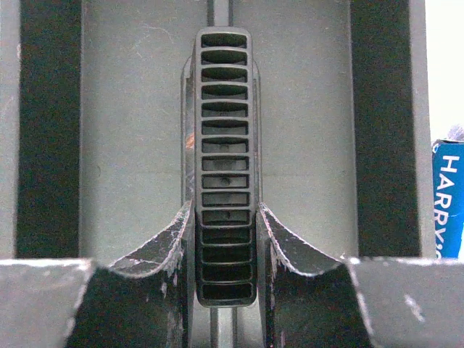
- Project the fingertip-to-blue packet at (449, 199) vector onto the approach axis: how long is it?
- 1.0 inches
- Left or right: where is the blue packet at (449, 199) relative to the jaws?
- right
